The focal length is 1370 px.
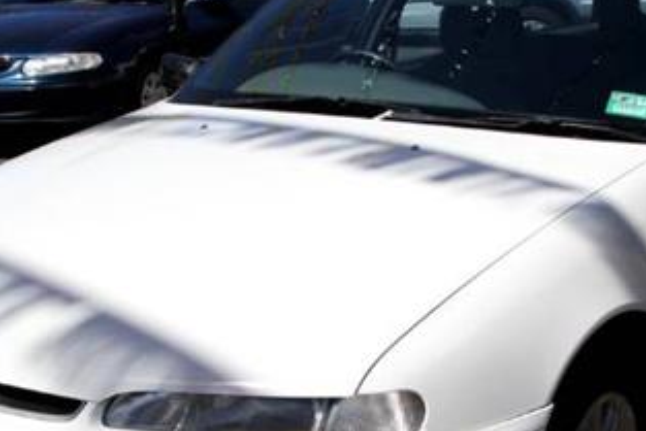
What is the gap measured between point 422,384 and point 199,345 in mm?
446

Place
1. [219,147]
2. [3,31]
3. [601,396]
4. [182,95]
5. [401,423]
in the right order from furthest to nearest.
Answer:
1. [3,31]
2. [182,95]
3. [219,147]
4. [601,396]
5. [401,423]

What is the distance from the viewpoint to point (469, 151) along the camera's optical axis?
3.56 metres

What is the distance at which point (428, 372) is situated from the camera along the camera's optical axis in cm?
265

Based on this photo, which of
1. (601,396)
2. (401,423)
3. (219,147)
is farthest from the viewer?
(219,147)

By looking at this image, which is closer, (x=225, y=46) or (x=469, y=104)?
(x=469, y=104)

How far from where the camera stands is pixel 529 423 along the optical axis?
110 inches

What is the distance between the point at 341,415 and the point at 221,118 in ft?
5.33

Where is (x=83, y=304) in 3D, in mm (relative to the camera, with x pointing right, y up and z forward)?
(-498, -185, 2880)

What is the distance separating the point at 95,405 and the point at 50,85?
6.54 m

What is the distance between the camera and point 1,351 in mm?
2813

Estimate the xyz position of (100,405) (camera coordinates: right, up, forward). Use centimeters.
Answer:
(-43, -37, 269)

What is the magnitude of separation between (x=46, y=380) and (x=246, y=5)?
305 inches

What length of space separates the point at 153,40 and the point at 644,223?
6.64 meters

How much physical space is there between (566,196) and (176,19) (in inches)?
272

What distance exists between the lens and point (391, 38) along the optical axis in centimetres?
422

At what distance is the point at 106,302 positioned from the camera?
2872 millimetres

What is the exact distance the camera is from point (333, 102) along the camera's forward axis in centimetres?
402

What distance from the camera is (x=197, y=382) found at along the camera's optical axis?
2638 mm

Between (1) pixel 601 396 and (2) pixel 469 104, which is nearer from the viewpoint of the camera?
(1) pixel 601 396

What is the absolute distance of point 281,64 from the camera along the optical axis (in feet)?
14.0

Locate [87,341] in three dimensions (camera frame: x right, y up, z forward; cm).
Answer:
(-47, -25, 277)

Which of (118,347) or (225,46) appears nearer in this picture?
(118,347)
